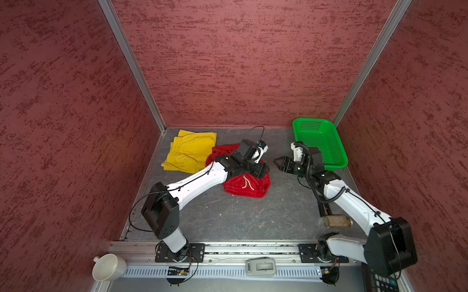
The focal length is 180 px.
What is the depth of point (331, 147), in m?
1.098
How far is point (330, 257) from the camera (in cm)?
69.0
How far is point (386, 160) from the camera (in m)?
0.812
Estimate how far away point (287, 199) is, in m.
0.916
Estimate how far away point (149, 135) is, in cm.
110.8
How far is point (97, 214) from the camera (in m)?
0.698
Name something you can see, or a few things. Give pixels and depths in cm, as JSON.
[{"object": "white slotted cable duct", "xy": [295, 270], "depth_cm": 72.1}, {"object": "small wooden block", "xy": [330, 221], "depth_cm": 80.0}]
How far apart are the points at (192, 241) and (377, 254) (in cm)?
68.0
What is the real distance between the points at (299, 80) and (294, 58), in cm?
13.7
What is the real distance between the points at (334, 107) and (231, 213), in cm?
91.7
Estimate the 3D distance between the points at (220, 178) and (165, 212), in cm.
18.4
